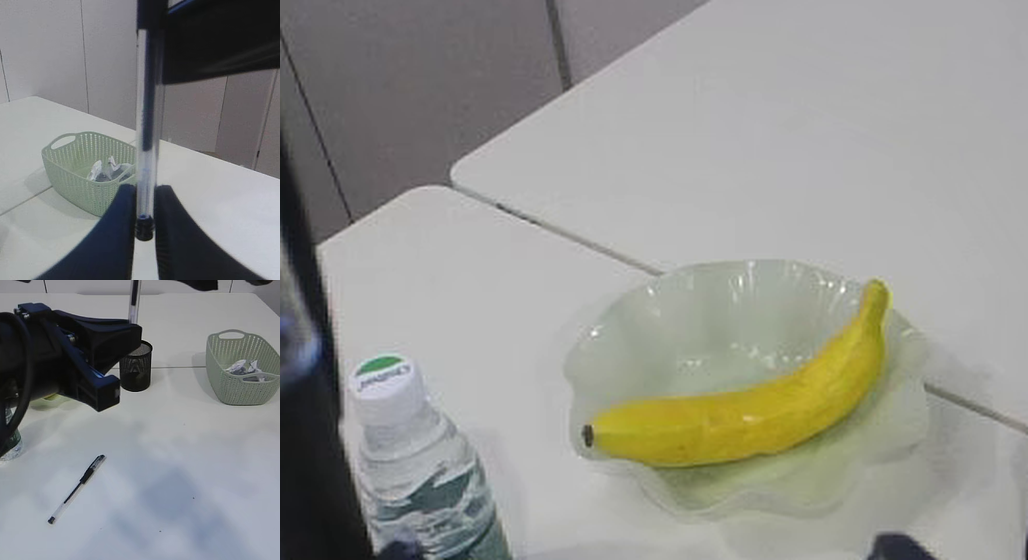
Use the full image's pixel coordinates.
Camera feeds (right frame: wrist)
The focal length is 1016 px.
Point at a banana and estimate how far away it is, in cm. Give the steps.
Location: (746, 407)
Edges: (634, 460), (884, 340)
Size in pixels = √((884 − 634)² + (460 − 340)²) = 277 px
Actual size ≈ 16.8 cm
Distance = focal length × actual size ÷ size in pixels = 1016 × 16.8 ÷ 277 = 61.6 cm
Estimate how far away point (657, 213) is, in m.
0.858
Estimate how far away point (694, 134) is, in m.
0.949
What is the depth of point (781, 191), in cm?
85.6
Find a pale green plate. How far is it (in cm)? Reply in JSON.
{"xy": [896, 439], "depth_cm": 59.2}
